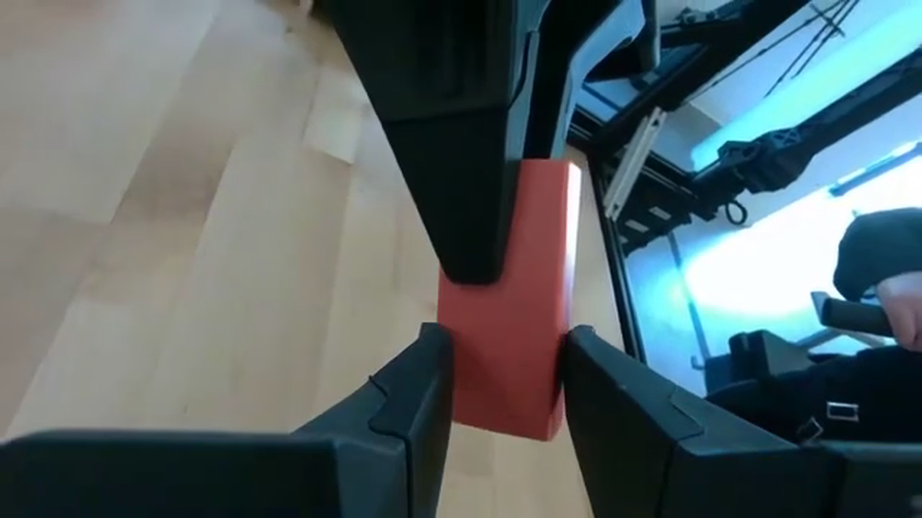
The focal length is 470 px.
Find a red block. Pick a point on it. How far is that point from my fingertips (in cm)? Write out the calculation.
Where the fingertips would meet: at (507, 346), depth ≈ 11.0 cm
Red block: at (504, 317), depth ≈ 10.0 cm
Forward = object depth - fingertip depth = 10.0 - 11.0 = -1.0 cm
Right of the fingertips ≈ -0.2 cm
Down from the fingertips ≈ -0.8 cm
Total distance = √(forward² + right² + down²) = √((-1.0)² + (-0.2)² + (-0.8)²) = 1.3 cm
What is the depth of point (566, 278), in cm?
10.1
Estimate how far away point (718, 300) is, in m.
2.583
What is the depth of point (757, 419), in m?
0.668
